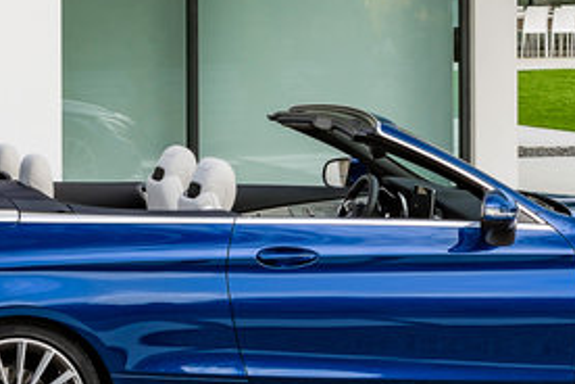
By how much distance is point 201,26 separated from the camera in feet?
40.0

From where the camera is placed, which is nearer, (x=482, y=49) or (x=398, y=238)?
(x=398, y=238)

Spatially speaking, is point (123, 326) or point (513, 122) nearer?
point (123, 326)

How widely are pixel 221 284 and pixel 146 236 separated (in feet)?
0.99

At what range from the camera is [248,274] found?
687cm

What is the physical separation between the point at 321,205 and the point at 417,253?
1.03m

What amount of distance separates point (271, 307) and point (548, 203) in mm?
1357

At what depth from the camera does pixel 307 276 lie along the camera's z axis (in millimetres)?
6922

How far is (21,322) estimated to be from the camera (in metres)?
6.73

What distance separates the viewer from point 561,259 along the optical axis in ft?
23.4

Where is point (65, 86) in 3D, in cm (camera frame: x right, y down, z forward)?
(-132, -63, 1212)

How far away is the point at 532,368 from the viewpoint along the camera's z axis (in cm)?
713

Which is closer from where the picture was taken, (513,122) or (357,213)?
(357,213)

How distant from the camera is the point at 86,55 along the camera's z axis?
12086 mm

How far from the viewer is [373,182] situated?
24.7 feet

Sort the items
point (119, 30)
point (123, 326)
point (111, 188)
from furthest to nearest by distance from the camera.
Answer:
point (119, 30)
point (111, 188)
point (123, 326)

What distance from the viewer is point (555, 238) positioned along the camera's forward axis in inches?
282

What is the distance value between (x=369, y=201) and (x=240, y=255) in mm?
746

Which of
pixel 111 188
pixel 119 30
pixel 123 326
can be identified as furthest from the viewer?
pixel 119 30

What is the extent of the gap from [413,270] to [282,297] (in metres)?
0.48

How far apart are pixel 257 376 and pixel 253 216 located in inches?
22.2

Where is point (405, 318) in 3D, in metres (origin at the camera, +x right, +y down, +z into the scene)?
(0.40, 0.43, 6.99)

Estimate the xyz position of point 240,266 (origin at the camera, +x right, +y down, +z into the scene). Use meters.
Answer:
(-0.16, 0.25, 6.87)
